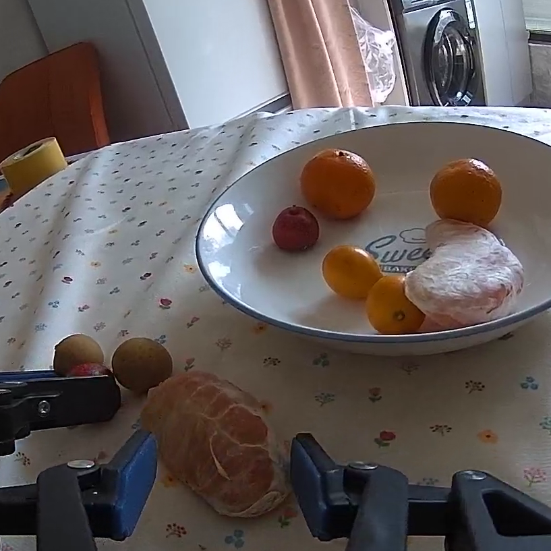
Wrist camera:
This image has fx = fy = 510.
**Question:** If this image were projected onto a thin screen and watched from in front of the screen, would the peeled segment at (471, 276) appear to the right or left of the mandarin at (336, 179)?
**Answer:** right

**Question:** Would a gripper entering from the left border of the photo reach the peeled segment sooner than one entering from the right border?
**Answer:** no

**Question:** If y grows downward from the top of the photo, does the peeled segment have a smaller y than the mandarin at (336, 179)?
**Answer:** no

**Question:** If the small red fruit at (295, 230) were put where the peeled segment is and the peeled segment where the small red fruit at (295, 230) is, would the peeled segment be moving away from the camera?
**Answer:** yes

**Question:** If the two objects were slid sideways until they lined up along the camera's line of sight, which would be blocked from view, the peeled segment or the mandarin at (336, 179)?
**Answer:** the mandarin

